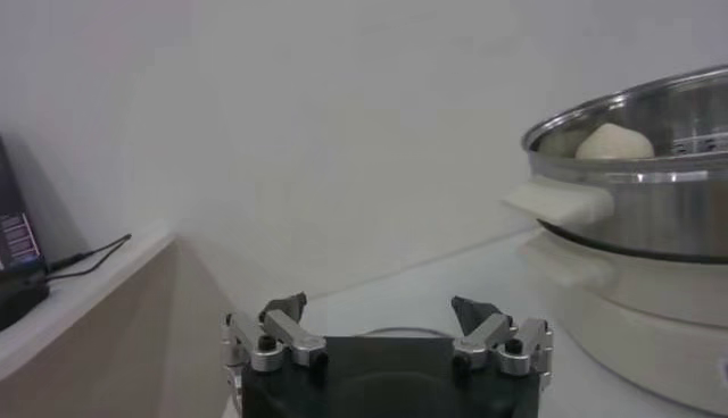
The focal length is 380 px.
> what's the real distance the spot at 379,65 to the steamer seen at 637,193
Roughly 413mm
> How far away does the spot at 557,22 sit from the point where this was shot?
Roughly 549mm
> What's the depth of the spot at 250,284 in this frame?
Roughly 679mm
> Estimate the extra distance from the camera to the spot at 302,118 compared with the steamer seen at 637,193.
Roughly 338mm
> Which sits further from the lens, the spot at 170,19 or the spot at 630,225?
The spot at 170,19
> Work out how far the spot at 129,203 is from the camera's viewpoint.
Roughly 627mm
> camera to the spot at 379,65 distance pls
Roughly 569mm
